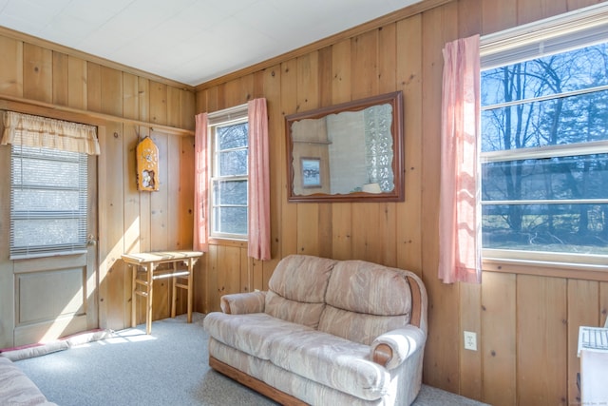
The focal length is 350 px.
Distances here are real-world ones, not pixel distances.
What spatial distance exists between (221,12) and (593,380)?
303 centimetres

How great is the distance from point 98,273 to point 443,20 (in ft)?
12.4

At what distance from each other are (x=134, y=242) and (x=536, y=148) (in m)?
3.75

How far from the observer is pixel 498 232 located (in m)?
2.32

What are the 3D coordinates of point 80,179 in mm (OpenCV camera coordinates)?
(-2163, -230, 3373)

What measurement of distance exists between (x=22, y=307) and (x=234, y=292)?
187 cm

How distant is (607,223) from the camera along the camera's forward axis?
1971 millimetres

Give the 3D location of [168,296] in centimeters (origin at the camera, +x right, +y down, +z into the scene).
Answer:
(-158, 108, 406)

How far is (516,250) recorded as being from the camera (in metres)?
2.24

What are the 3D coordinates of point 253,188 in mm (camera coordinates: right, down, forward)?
(-515, -144, 3537)

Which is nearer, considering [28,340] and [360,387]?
[360,387]

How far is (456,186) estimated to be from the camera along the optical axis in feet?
7.50

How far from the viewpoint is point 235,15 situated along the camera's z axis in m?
2.71

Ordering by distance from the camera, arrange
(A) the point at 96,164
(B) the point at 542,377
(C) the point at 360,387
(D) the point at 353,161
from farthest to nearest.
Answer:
(A) the point at 96,164
(D) the point at 353,161
(B) the point at 542,377
(C) the point at 360,387

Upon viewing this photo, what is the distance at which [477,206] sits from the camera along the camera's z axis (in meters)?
2.22

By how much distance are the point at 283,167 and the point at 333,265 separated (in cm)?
119

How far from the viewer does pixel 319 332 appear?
242 cm

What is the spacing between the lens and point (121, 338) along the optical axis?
335cm

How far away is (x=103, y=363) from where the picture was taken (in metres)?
2.78

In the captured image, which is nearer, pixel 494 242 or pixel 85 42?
pixel 494 242

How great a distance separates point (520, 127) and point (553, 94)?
9.9 inches

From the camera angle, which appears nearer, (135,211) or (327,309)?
(327,309)

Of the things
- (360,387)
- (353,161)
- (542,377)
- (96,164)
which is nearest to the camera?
(360,387)
